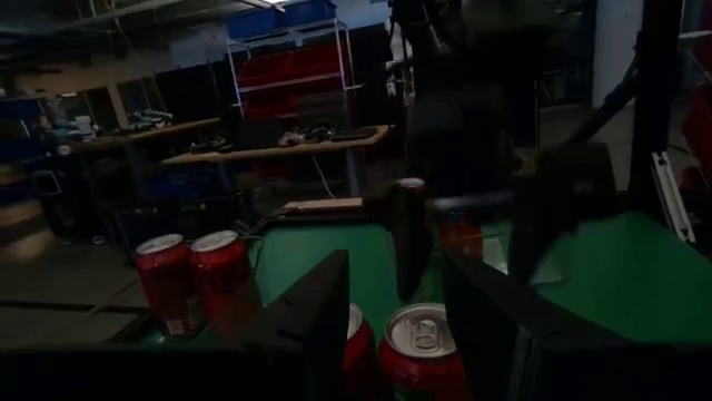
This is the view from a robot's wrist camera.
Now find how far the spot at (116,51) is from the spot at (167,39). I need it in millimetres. Around 724 millimetres.
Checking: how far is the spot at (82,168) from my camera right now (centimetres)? Around 321.5 centimetres.
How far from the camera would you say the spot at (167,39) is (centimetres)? Around 423.2 centimetres.
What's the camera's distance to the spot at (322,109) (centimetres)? Around 335.9 centimetres.
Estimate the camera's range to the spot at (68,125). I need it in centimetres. Around 325.9 centimetres.
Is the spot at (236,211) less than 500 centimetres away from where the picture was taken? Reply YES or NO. YES.
